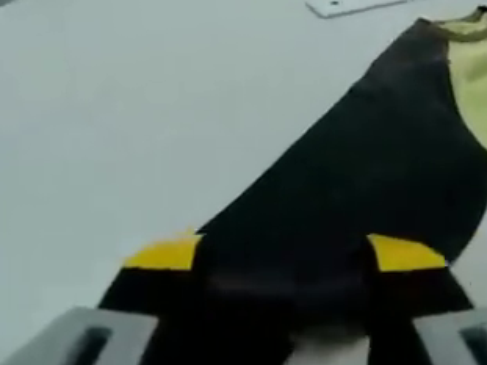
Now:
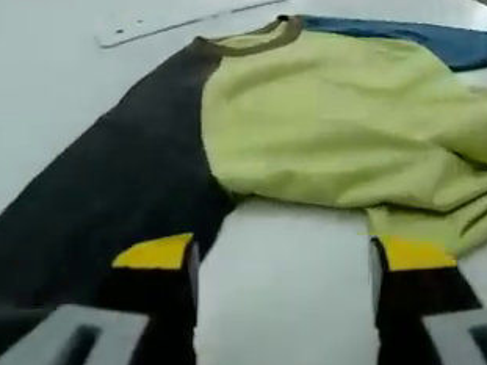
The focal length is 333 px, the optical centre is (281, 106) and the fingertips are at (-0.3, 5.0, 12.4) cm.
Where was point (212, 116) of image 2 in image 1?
[463, 95]
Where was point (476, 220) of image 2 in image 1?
out of view
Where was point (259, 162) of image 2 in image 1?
out of view
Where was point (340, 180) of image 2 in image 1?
out of view
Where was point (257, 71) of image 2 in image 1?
[484, 57]
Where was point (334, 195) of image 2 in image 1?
out of view
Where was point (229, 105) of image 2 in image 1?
[473, 87]
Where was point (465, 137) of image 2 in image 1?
out of view
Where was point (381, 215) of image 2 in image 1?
out of view
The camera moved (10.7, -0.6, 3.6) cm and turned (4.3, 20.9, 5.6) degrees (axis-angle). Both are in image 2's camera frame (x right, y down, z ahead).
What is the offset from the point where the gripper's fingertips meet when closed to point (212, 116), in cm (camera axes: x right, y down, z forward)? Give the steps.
Same point in image 1: (463, 95)
Lens distortion: too large to triangulate
Depth ≈ 25.2 cm
Right of the camera = (x − centre x) × depth ÷ focal length = (212 − 281) × 25.2 ÷ 333 = -5.2 cm
Down from the camera = (y − centre y) × depth ÷ focal length = (116 − 106) × 25.2 ÷ 333 = 0.8 cm
From the fingertips = (right, down, depth) − fingertips = (-5.2, 0.8, 25.2) − (-0.3, 5.0, 12.4) = (-4.9, -4.2, 12.8) cm
Between the fingers? no
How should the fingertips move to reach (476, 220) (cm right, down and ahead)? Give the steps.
Same point in image 1: out of view, so can't triangulate
Depth ≈ 18.7 cm
Right of the camera ≈ 13.2 cm
Down from the camera ≈ 7.7 cm
From the fingertips = (right, down, depth) − fingertips = (13.2, 7.7, 18.7) − (-0.3, 5.0, 12.4) = (13.5, 2.7, 6.3) cm
Between the fingers? no
